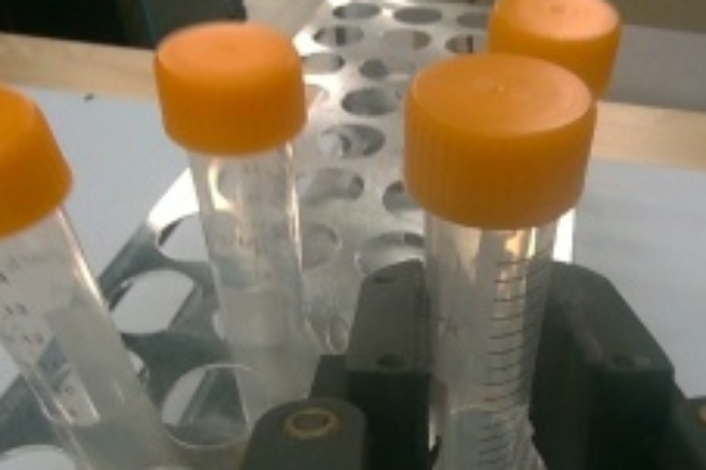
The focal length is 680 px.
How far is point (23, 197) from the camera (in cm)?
8.3
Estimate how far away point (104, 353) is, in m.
0.096
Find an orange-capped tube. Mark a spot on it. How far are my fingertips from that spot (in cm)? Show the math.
Where the fingertips would meet: pixel (485, 366), depth ≈ 11.2 cm
Orange-capped tube: pixel (555, 23), depth ≈ 10.2 cm
Ahead = object depth - fingertip depth = 10.2 - 11.2 = -1.0 cm
Right of the fingertips ≈ 1.0 cm
Down from the fingertips ≈ -5.2 cm
Straight-line distance = √(ahead² + right² + down²) = √((-1.0)² + 1.0² + (-5.2)²) = 5.4 cm
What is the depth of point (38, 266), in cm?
9.1
